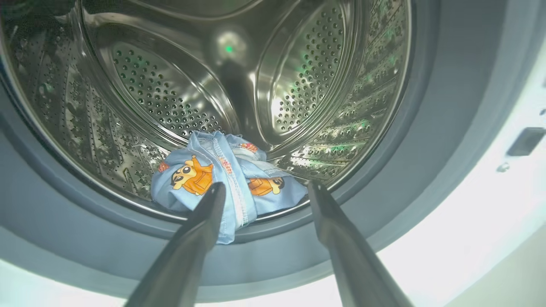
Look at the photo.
the spot at pixel (297, 262) z distance from camera ... 199 millimeters.
larger camera distance the spot at pixel (50, 137) or the spot at pixel (265, 68) ... The spot at pixel (265, 68).
camera-to-spot at pixel (238, 187) distance ... 207 millimeters.
farther one between the spot at pixel (176, 184) and the spot at pixel (155, 28) ... The spot at pixel (155, 28).
the spot at pixel (229, 229) distance from viewpoint ... 206 millimeters.
